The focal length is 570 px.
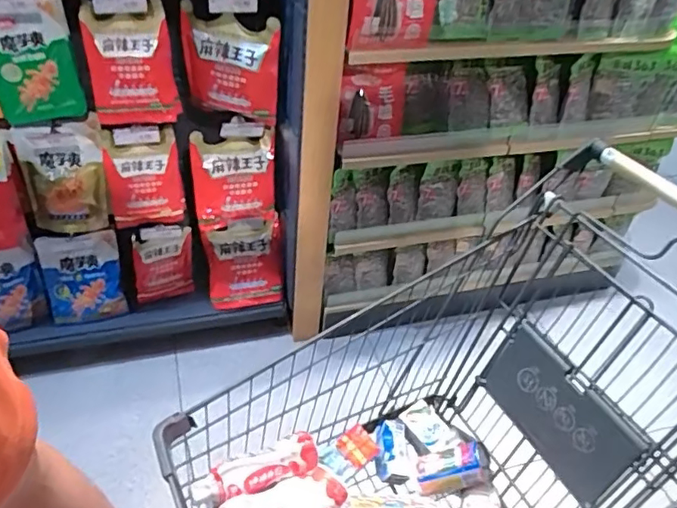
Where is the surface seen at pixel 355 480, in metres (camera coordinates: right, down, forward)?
(0.030, 0.406, 1.004)

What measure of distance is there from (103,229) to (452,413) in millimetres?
1034

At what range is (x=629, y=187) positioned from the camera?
1.780 metres

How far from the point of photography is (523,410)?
0.951m

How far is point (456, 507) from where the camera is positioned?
3.184 ft

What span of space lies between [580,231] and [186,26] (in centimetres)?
98.0

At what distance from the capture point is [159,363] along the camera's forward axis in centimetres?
170.6

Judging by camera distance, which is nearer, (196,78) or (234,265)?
(196,78)

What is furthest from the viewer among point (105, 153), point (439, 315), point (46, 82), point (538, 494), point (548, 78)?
point (548, 78)

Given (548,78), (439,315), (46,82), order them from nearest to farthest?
(439,315) → (46,82) → (548,78)

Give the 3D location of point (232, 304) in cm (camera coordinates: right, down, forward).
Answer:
(-32.4, 15.4, 172.0)

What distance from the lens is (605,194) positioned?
1.816m

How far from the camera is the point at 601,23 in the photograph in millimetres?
1531

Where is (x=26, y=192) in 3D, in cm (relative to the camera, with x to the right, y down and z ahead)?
(-79.8, -15.7, 143.8)

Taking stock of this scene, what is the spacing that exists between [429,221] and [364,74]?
18.49 inches

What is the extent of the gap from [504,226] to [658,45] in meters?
1.024

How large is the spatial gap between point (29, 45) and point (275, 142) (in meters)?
0.595

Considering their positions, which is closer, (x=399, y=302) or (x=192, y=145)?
(x=399, y=302)

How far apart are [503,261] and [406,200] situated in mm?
655

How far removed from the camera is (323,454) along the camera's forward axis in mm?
1002

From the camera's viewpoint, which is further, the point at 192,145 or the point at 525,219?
the point at 192,145

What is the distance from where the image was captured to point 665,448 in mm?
766

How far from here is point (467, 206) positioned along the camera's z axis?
176.6 cm
